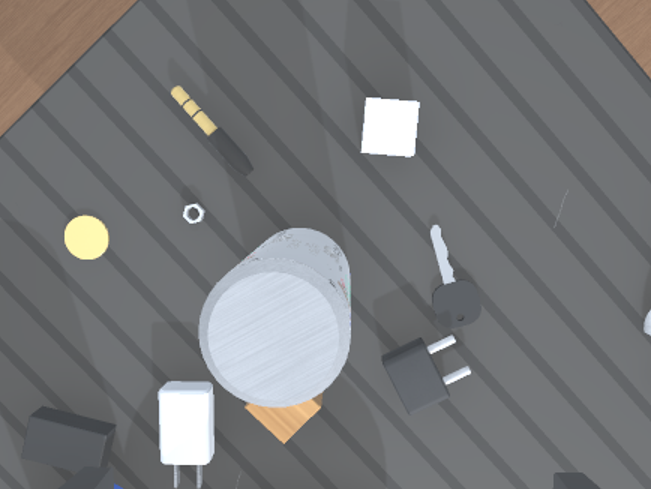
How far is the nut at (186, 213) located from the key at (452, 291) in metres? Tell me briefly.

The distance from the nut at (186, 213) to the key at (452, 291) is 0.147 m.

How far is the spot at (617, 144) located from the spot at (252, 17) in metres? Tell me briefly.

The distance from the spot at (617, 144) to the spot at (252, 17) is 0.199 m.

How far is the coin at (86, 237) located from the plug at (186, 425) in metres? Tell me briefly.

The distance from the coin at (86, 237) to the plug at (186, 425) is 0.114 m.

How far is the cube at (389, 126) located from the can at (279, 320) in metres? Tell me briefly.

The distance from the cube at (389, 126) to the can at (279, 320) is 0.137 m.

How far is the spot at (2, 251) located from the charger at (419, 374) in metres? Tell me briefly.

The distance from the spot at (2, 251) to the charger at (419, 374) is 0.234 m.

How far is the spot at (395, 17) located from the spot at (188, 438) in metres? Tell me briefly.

The distance from the spot at (395, 17) to the spot at (188, 438) is 0.244 m.

